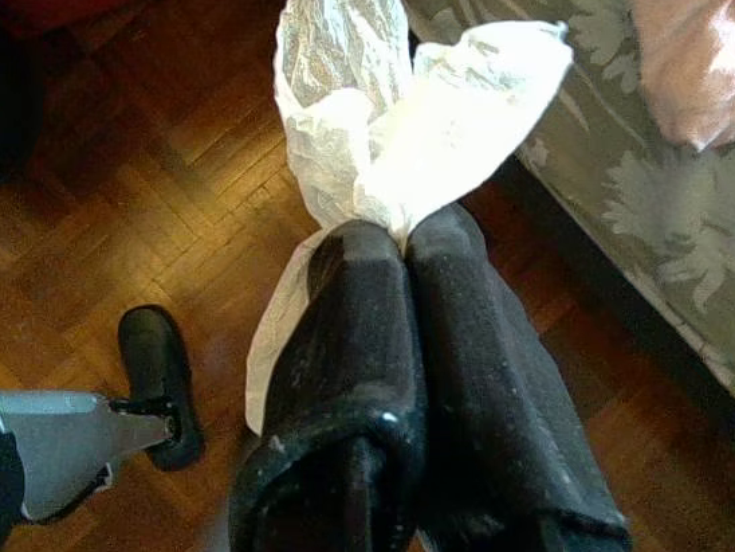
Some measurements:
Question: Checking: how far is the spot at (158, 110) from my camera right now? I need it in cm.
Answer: 67.0 centimeters

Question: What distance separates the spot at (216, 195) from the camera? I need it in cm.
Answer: 68.3 centimeters

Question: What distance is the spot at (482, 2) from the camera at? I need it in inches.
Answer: 12.9 inches

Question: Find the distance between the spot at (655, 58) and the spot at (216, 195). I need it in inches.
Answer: 20.8 inches

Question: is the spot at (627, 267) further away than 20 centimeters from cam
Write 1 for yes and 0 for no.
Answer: 1

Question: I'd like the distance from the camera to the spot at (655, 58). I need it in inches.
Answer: 11.4 inches

